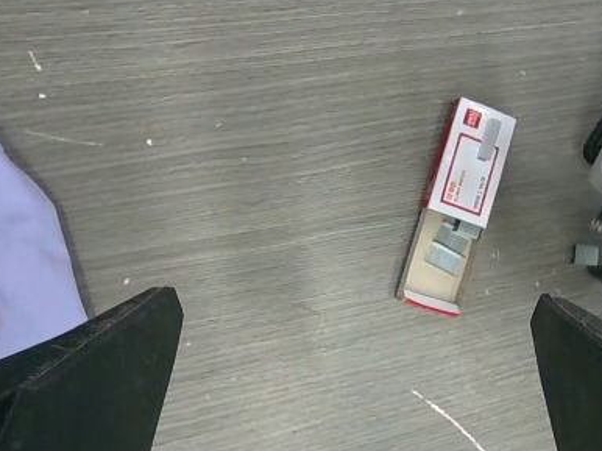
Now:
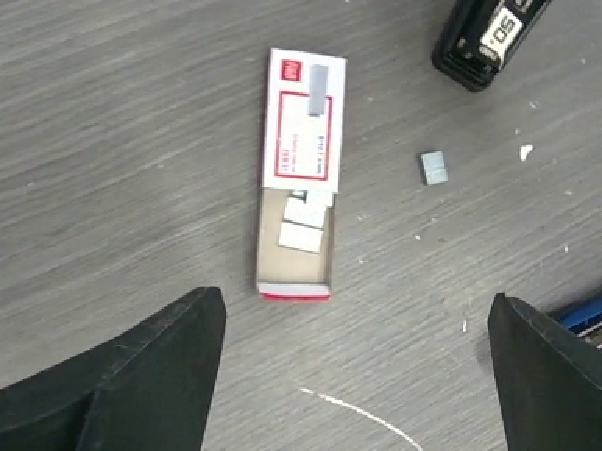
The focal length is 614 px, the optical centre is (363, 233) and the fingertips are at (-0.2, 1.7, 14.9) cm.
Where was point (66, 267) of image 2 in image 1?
[252, 234]
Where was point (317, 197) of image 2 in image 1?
[467, 228]
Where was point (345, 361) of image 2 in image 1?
[454, 376]
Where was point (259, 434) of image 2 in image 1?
[369, 422]
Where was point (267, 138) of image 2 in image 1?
[441, 168]
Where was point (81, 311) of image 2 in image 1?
[254, 274]
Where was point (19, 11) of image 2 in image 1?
[271, 19]
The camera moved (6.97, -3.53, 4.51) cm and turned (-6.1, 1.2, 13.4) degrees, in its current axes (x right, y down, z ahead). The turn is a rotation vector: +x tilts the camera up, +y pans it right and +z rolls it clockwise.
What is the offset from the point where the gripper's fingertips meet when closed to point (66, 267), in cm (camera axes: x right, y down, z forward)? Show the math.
In image 1: (252, 234)
Lens distortion: small
Corrected for the turn = (252, 234) rotated by (6.1, -1.2, -13.4) degrees = (234, 196)
Disparity in x = 234 − 66 = 168 px
Pixels from centre = 234 − 363 = -129 px
Depth = (focal length × move right − pixels from centre × move ahead) ÷ disparity = (614 × 6.97 − (-129) × 4.51) ÷ 168 = (4279.58 − (-581.79)) ÷ 168 = 4861.37 ÷ 168 = 28.9 cm
Right of the camera = (x − centre x) × depth ÷ focal length = (66 − 363) × 28.9 ÷ 614 = -14.0 cm
Down from the camera = (y − centre y) × depth ÷ focal length = (267 − 233) × 28.9 ÷ 614 = 1.6 cm
From the fingertips = (right, down, depth) − fingertips = (-14.0, 1.6, 28.9) − (-0.2, 1.7, 14.9) = (-13.8, -0.1, 14.0) cm
Is that point where the fingertips would close? no
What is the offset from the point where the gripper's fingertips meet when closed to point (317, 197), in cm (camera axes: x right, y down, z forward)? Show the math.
In image 1: (467, 228)
Lens distortion: small
Corrected for the turn = (467, 228) rotated by (6.1, -1.2, -13.4) degrees = (443, 140)
Disparity in x = 443 − 317 = 126 px
Pixels from centre = 443 − 363 = 80 px
Depth = (focal length × move right − pixels from centre × move ahead) ÷ disparity = (614 × 6.97 − 80 × 4.51) ÷ 126 = (4279.58 − 360.8) ÷ 126 = 3918.78 ÷ 126 = 31.1 cm
Right of the camera = (x − centre x) × depth ÷ focal length = (317 − 363) × 31.1 ÷ 614 = -2.3 cm
Down from the camera = (y − centre y) × depth ÷ focal length = (197 − 233) × 31.1 ÷ 614 = -1.8 cm
From the fingertips = (right, down, depth) − fingertips = (-2.3, -1.8, 31.1) − (-0.2, 1.7, 14.9) = (-2.1, -3.5, 16.2) cm
Is that point where the fingertips would close? no
